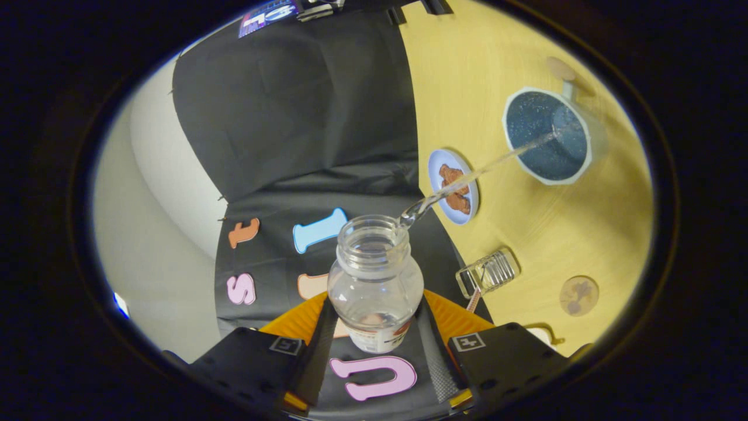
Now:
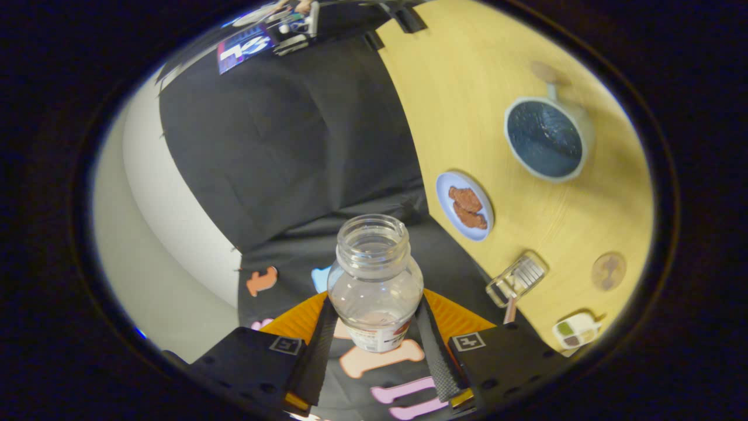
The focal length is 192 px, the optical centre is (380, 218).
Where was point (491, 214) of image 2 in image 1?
[476, 201]
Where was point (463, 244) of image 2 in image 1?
[445, 223]
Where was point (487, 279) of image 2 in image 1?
[461, 265]
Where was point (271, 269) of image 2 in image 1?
[254, 221]
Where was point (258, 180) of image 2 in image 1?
[255, 133]
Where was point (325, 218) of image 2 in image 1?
[315, 174]
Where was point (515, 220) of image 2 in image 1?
[498, 213]
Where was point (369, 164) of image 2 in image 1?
[369, 128]
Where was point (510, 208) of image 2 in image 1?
[496, 199]
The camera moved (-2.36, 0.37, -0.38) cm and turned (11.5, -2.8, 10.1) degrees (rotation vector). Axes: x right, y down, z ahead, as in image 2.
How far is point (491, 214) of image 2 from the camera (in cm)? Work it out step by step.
Same point in image 1: (476, 201)
Lens distortion: too large to triangulate
Depth by eye ≈ 34.5 cm
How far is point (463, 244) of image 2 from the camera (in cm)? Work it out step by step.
Same point in image 1: (445, 223)
Lens distortion: small
Without the rotation = (445, 223) rotated by (-11.5, 2.8, -10.1) degrees = (460, 250)
Disparity in y = 250 - 244 = 6 px, too small to triangulate
Depth by eye ≈ 56.8 cm
